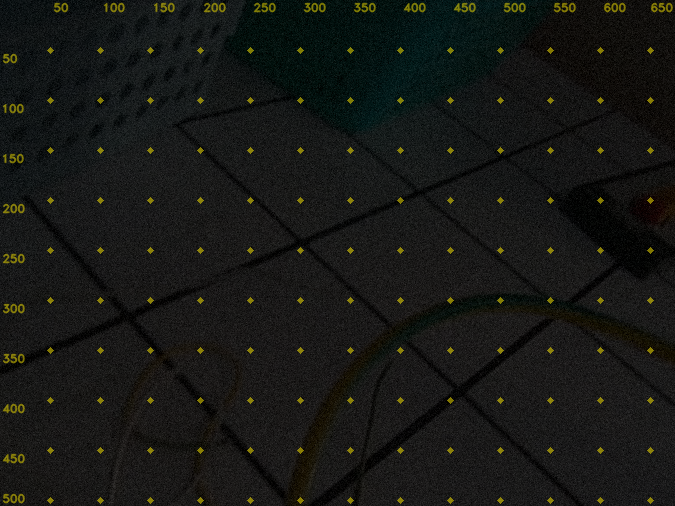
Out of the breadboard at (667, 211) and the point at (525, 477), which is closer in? The nearer one is the point at (525, 477).
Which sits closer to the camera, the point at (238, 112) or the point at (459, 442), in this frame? Going with the point at (459, 442).
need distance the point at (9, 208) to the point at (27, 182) About 1.3 cm apart.
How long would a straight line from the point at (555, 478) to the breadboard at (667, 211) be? Somewhere around 23.3 cm.
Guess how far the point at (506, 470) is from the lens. It's about 27.2 cm away.
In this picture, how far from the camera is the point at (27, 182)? It's 27.6 cm away.
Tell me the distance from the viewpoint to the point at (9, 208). 27.6 cm, roughly.
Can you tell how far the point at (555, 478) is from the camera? Roughly 27.8 cm from the viewpoint.
